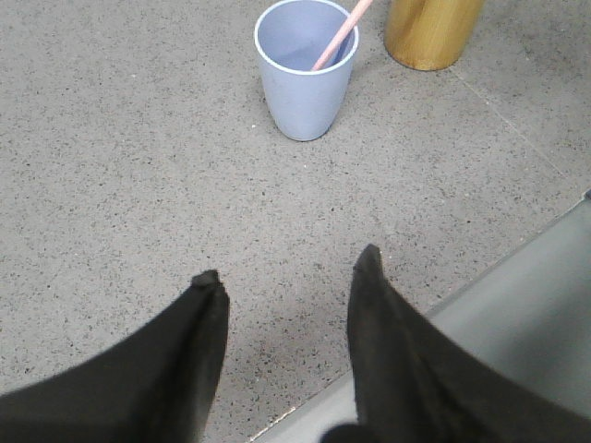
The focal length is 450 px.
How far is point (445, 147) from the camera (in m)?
0.421
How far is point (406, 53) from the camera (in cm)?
45.2
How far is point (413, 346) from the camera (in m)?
0.083
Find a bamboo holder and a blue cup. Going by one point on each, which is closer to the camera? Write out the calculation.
Bamboo holder: pixel (428, 31), depth: about 42.1 cm
Blue cup: pixel (294, 29), depth: about 37.8 cm
Comparison: 37.8 < 42.1
Answer: blue cup
